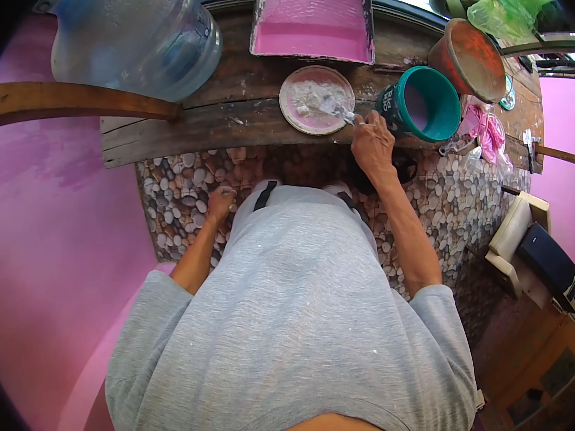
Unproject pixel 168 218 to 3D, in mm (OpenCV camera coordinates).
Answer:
(-818, 16, 1361)

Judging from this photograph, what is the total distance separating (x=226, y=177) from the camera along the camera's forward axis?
1.266 meters

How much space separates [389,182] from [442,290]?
8.02 inches

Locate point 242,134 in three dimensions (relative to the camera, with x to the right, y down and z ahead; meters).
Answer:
(-0.114, -0.200, 0.516)

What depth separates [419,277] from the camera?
322 millimetres

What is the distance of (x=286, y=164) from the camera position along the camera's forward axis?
127.1cm

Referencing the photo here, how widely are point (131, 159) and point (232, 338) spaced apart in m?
0.645

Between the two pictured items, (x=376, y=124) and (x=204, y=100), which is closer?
(x=376, y=124)

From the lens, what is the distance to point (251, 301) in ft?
0.647

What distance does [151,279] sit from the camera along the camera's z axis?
0.824ft

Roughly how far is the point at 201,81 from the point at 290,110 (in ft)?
0.757

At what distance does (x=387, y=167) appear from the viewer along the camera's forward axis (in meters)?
0.349

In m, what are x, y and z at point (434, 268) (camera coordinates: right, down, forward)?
(0.251, 0.091, 0.311)

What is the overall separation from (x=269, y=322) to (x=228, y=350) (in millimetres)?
48

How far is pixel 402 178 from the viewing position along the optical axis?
3.546 feet

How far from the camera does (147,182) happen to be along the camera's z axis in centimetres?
128.2

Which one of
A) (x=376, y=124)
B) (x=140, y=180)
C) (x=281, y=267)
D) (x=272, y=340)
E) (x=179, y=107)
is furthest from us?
(x=140, y=180)

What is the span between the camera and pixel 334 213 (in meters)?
0.342

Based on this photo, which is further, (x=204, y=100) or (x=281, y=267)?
(x=204, y=100)

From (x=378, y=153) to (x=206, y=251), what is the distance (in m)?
0.377

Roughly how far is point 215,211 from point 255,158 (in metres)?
0.785

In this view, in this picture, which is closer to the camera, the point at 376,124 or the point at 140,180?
the point at 376,124

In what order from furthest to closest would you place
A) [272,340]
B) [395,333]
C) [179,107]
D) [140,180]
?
[140,180]
[179,107]
[395,333]
[272,340]
